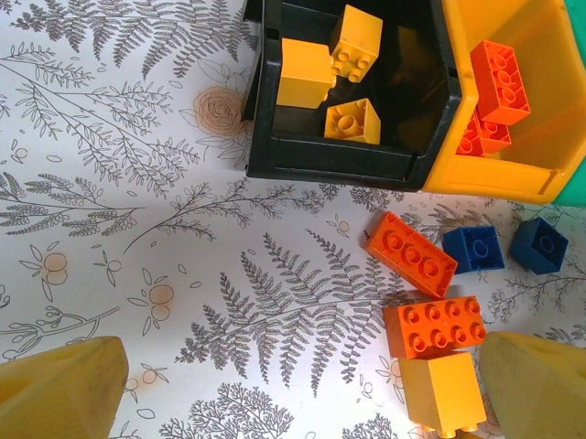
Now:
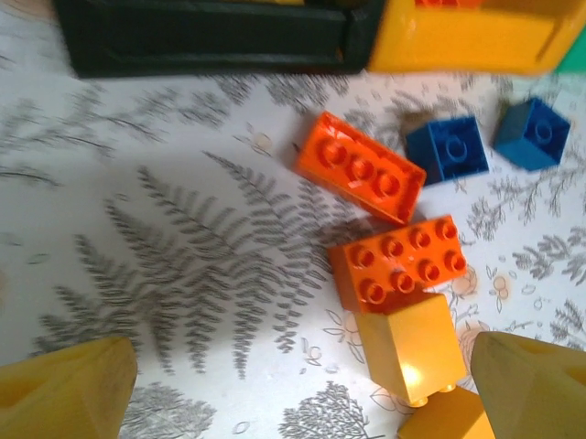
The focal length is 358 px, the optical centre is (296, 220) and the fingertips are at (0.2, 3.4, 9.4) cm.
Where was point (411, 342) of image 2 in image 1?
[444, 384]
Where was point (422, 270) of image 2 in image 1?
[453, 333]
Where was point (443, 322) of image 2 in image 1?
[469, 372]
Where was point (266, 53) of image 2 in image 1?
[360, 174]
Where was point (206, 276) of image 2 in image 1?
[298, 315]
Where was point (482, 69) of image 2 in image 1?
[500, 196]
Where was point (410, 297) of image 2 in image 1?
[444, 352]
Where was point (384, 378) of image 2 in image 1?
[420, 413]
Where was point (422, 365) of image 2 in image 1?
[452, 403]
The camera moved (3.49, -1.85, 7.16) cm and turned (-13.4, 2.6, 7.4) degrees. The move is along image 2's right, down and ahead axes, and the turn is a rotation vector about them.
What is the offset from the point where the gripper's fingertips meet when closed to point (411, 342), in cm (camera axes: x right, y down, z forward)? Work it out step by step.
In image 1: (444, 384)
Lens distortion: small
Without the rotation = (444, 384) rotated by (13.4, -2.6, -7.4) degrees = (429, 272)
Shift in y = 272 - 342 = -70 px
Pixels from centre = 272 - 220 = 52 px
Depth = (focal length × move down - pixels from centre × move ahead) / shift = (358 × (-1.85) - 52 × 7.16) / (-70) = (-662.3 - 372.32) / (-70) = -1034.62 / (-70) = 14.8 cm
Right of the camera = (x - centre x) × depth / focal length = (411 - 296) × 14.8 / 358 = 4.8 cm
Down from the camera = (y - centre y) × depth / focal length = (342 - 220) × 14.8 / 358 = 5.0 cm
From the fingertips = (right, down, depth) - fingertips = (4.8, 5.0, 14.8) - (0.2, 3.4, 9.4) = (4.6, 1.6, 5.4) cm
Is that point where the fingertips would close? no
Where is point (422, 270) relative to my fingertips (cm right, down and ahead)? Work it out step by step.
In image 1: (453, 333)
Lens distortion: small
Without the rotation = (453, 333) rotated by (13.4, -2.6, -7.4) degrees = (436, 226)
Shift in y = 226 - 270 = -44 px
Pixels from centre = 226 - 220 = 6 px
Depth = (focal length × move down - pixels from centre × move ahead) / shift = (358 × (-1.85) - 6 × 7.16) / (-44) = (-662.3 - 42.96) / (-44) = -705.26 / (-44) = 16.0 cm
Right of the camera = (x - centre x) × depth / focal length = (422 - 296) × 16.0 / 358 = 5.6 cm
Down from the camera = (y - centre y) × depth / focal length = (270 - 220) × 16.0 / 358 = 2.2 cm
From the fingertips = (right, down, depth) - fingertips = (5.6, 2.2, 16.0) - (0.2, 3.4, 9.4) = (5.4, -1.2, 6.6) cm
Is that point where the fingertips would close? no
